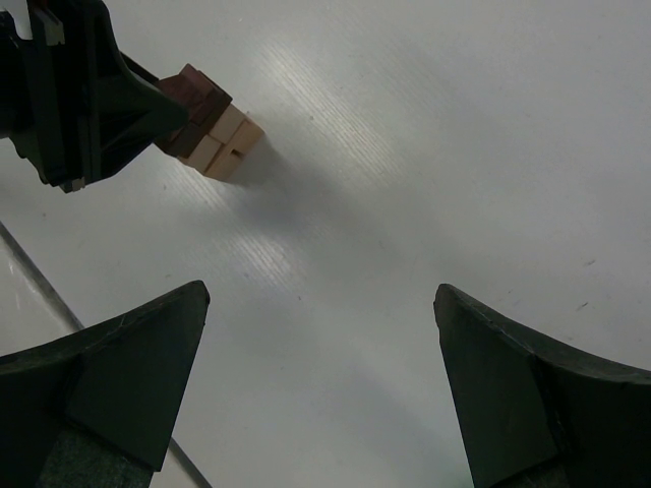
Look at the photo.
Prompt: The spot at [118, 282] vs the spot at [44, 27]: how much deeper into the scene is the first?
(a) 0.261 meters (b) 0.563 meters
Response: a

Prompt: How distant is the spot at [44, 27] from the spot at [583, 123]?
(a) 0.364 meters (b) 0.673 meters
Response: a

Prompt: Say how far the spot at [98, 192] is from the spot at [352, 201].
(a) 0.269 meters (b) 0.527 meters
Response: a

